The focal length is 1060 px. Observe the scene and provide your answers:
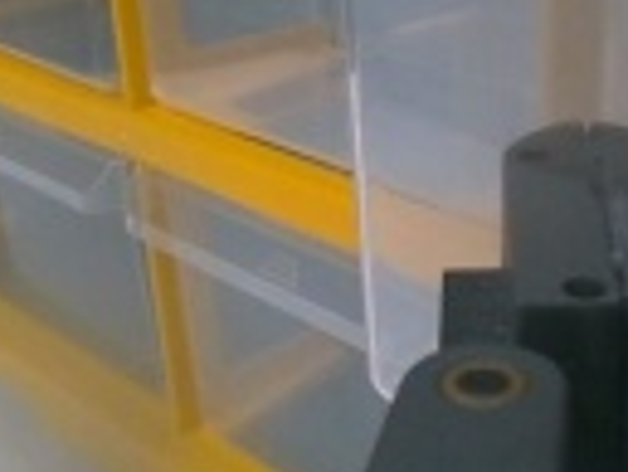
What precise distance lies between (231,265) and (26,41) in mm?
99

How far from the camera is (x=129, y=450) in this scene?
30.7cm

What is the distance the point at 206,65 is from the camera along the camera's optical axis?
0.787 ft

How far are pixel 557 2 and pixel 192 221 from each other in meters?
0.142

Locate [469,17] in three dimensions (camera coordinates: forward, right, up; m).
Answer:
(0.131, 0.020, 0.028)

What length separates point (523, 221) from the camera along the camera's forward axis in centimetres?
9.6

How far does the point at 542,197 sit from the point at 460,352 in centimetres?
3.2

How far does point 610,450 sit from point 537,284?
0.048 ft

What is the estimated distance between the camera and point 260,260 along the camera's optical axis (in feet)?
0.761

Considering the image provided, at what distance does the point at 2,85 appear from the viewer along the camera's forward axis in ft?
0.998

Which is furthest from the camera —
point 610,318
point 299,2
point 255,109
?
point 255,109

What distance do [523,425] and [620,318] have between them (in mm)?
19

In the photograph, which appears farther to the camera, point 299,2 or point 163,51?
point 163,51

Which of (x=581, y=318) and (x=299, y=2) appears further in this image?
(x=299, y=2)

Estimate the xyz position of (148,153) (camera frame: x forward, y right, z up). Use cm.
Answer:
(25.7, -3.7, 2.0)

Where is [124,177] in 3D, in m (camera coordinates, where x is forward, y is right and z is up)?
(0.267, -0.044, 0.015)

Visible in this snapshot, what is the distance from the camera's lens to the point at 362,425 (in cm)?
25.0

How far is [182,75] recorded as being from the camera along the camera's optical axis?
0.247 m

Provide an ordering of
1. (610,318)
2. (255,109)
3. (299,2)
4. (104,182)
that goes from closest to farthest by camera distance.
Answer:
(610,318) < (299,2) < (255,109) < (104,182)

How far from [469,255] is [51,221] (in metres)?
0.205

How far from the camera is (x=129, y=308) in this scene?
309 mm

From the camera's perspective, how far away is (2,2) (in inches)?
11.73

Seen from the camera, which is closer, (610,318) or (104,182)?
(610,318)
